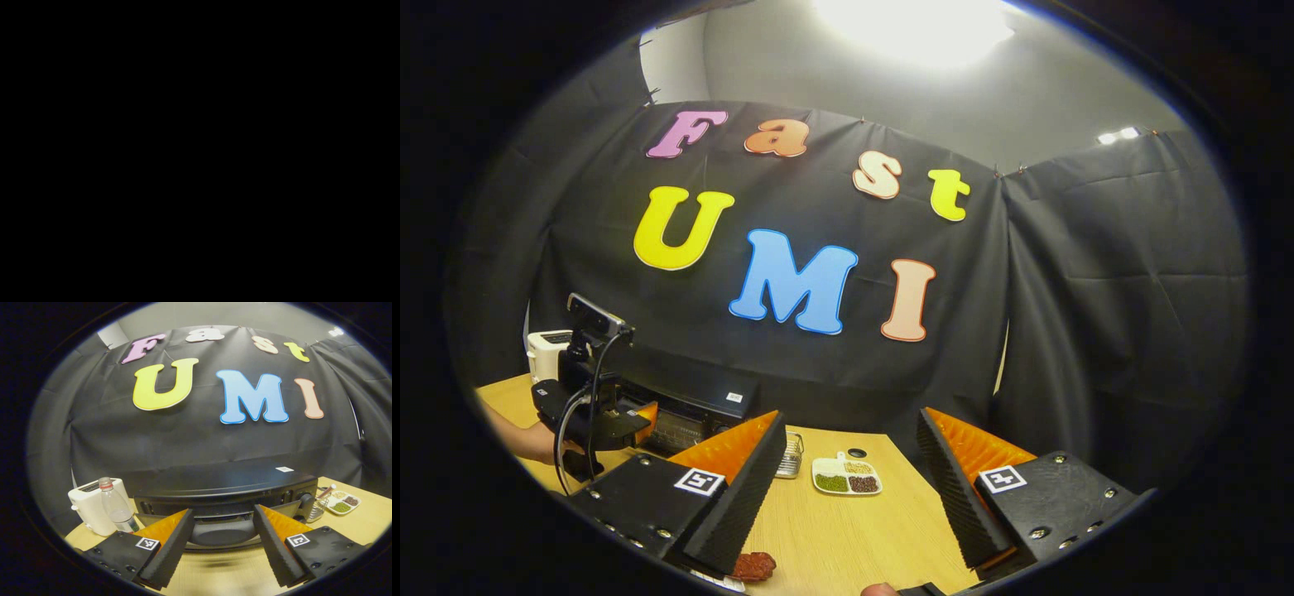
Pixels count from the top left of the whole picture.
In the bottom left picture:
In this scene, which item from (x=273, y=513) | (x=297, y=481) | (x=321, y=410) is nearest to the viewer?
(x=273, y=513)

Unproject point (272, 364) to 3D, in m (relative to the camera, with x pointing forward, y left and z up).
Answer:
(0.537, -0.430, 0.598)

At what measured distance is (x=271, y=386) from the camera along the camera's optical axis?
0.537 m

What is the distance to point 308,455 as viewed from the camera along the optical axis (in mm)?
518

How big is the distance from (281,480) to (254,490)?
0.068 metres

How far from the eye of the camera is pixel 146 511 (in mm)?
213

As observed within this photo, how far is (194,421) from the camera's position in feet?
1.866

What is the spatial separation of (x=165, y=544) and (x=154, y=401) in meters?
0.625

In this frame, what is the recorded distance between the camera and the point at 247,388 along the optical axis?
21.56 inches

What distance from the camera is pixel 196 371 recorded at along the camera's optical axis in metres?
0.560

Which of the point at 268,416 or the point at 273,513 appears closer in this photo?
the point at 273,513

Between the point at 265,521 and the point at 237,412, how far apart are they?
1.804 feet

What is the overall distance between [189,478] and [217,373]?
58.2 centimetres

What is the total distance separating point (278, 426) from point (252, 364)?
1.432 ft

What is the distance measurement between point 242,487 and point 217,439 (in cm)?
38.6

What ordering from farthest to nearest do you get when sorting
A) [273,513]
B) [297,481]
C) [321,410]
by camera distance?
[321,410] > [297,481] > [273,513]

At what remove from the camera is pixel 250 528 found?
0.111m

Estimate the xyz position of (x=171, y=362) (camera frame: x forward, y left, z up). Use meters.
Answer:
(0.579, 0.169, 0.558)

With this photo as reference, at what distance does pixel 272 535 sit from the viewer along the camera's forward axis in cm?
6.3

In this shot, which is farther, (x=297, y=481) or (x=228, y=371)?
(x=228, y=371)

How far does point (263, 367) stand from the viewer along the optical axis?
21.35 inches

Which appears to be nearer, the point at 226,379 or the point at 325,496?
the point at 325,496

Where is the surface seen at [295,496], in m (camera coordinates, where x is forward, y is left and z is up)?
(0.173, -0.180, -0.102)
